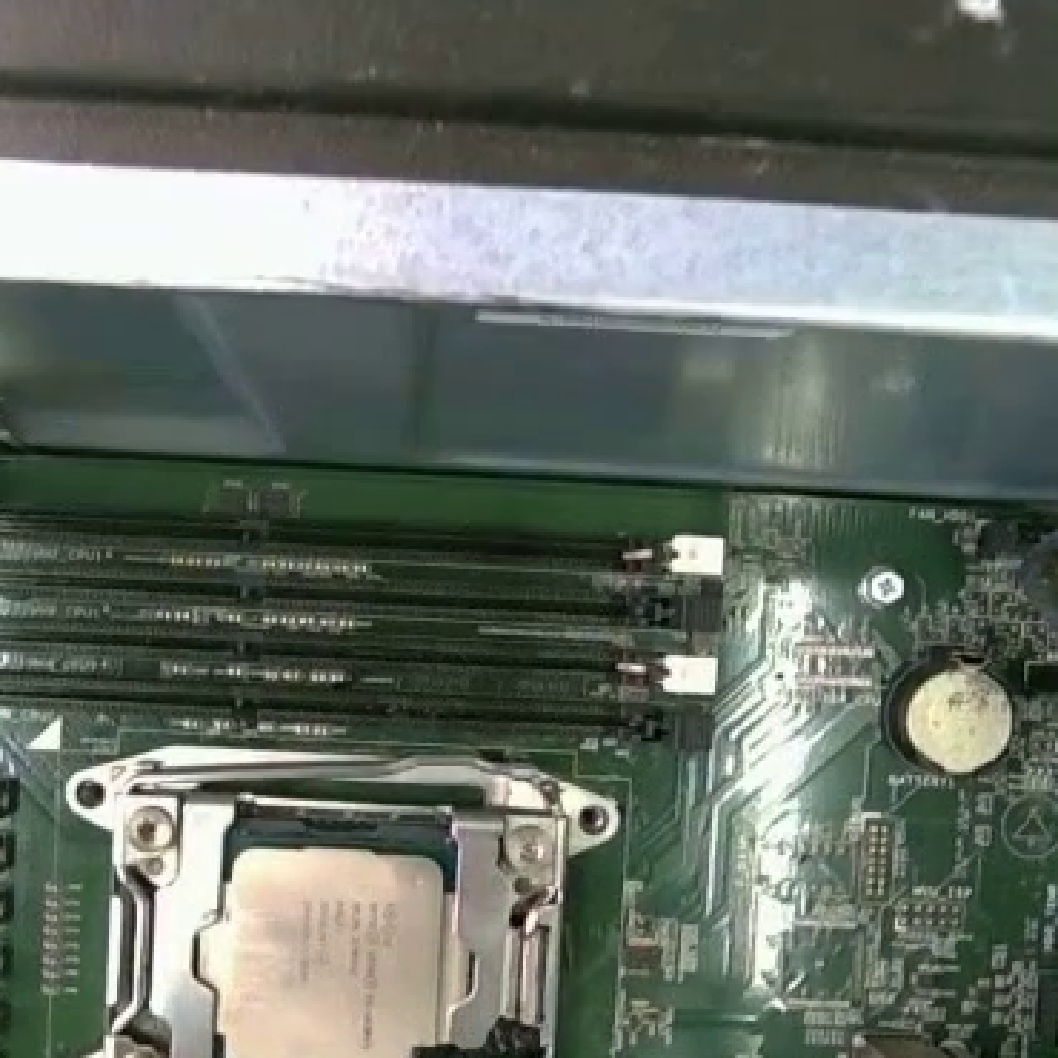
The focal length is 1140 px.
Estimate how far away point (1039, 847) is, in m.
0.217
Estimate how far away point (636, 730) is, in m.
0.210
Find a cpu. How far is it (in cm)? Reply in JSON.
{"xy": [330, 956], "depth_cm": 20.7}
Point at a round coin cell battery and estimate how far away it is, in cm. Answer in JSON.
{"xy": [950, 710], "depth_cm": 21.0}
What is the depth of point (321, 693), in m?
0.211
